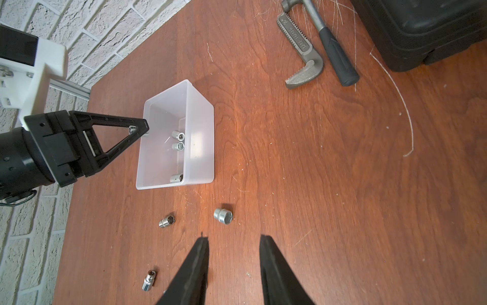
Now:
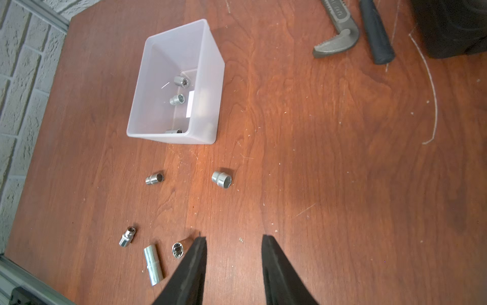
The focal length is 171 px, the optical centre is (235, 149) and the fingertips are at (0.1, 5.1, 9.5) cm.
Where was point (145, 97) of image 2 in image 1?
[149, 151]
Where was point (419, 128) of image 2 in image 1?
[397, 141]
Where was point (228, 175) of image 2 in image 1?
[228, 210]
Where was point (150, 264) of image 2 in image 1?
out of view
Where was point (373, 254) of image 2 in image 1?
[377, 278]
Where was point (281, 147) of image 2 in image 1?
[272, 177]
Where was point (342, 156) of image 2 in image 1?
[328, 179]
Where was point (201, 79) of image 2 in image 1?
[189, 130]
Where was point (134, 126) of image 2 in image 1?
[142, 180]
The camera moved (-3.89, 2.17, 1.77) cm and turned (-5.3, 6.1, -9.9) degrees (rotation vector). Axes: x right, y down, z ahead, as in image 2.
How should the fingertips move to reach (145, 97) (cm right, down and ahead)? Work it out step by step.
In image 1: (149, 151)
Lens distortion: small, but non-square pixels can throw off triangulation
Depth ≈ 25.7 cm
Right of the camera ≈ -13.5 cm
Down from the camera ≈ -7.3 cm
Offset = (right, down, depth) - fingertips = (-13.5, -7.3, 25.7) - (0.1, 5.1, 9.5) = (-13.6, -12.4, 16.2) cm
If I closed now, would that point be between the fingertips? no
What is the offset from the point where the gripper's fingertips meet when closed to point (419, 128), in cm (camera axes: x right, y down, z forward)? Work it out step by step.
In image 1: (397, 141)
Lens distortion: small
With the camera's turn undone = (397, 141) rotated by (5.3, -6.1, 9.9) degrees = (366, 151)
Parallax in x = 366 - 419 = -53 px
Pixels from centre = 366 - 235 = 131 px
Depth = (focal length · move right - pixels from centre · move ahead) / parallax = (171 · (-3.89) - 131 · 1.77) / (-53) = (-665.19 - 231.87) / (-53) = -897.06 / (-53) = 16.9 cm
Right of the camera = (x - centre x) · depth / focal length = (419 - 235) · 16.9 / 171 = 18.2 cm
Down from the camera = (y - centre y) · depth / focal length = (128 - 149) · 16.9 / 171 = -2.1 cm
Offset = (right, down, depth) - fingertips = (18.2, -2.1, 16.9) - (0.1, 5.1, 9.5) = (18.1, -7.2, 7.4) cm
If I closed now, would that point be between the fingertips? no
